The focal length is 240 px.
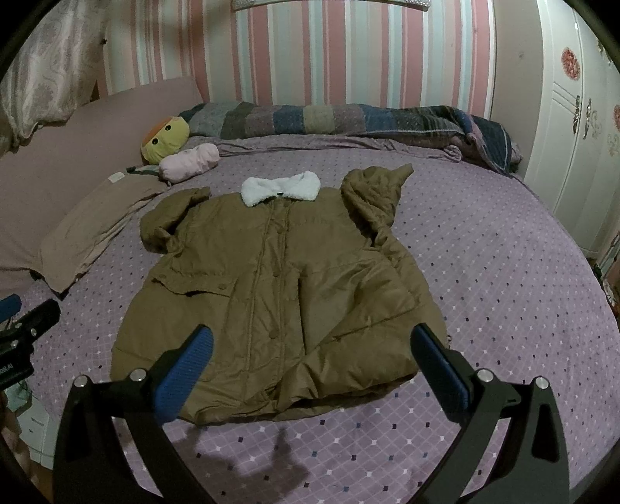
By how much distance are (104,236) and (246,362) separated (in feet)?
2.392

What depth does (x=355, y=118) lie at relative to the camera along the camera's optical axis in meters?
1.061

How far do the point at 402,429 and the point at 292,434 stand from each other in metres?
0.156

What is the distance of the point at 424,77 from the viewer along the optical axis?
3.748ft

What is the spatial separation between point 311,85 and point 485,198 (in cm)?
132.2

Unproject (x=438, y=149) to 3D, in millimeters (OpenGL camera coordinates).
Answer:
(711, 585, -1079)

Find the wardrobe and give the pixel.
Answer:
(574, 128)

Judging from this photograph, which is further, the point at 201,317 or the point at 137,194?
the point at 137,194

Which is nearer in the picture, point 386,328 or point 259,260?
point 386,328

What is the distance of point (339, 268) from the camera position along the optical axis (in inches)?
16.01

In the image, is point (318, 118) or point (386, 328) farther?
point (318, 118)

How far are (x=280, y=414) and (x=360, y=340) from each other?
15.9 cm

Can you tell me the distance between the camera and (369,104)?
1378mm

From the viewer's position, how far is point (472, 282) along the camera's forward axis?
446 millimetres

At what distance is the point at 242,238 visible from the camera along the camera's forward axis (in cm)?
54.6

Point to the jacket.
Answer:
(271, 279)

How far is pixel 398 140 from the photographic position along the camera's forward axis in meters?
1.087

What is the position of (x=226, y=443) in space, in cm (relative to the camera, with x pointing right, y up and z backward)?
(-11.8, -26.6, -24.4)

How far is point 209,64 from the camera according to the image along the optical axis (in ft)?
4.097
